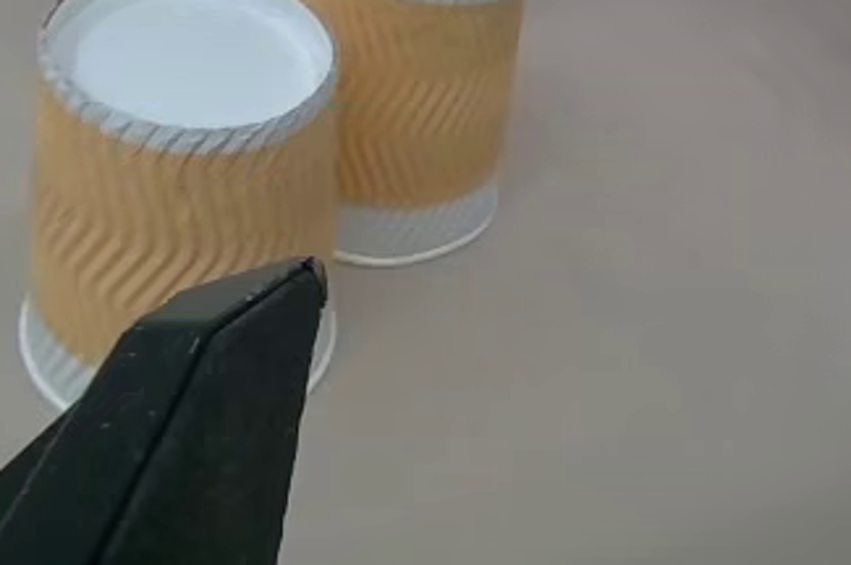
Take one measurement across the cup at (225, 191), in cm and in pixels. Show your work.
True size ≈ 5.7 cm
Edge pixels: (31, 179), (334, 199)
Apparent size = √((334 − 31)² + (199 − 179)²) = 304 px
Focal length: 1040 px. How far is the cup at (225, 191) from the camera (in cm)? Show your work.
Distance = focal length × true size / apparent size = 1040 × 5.7 / 304 = 19.5 cm
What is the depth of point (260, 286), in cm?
9.0
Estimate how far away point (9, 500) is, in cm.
6.4
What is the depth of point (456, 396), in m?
0.266
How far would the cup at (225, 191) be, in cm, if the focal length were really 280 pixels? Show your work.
Distance = focal length × true size / apparent size = 280 × 5.7 / 304 = 5.2 cm
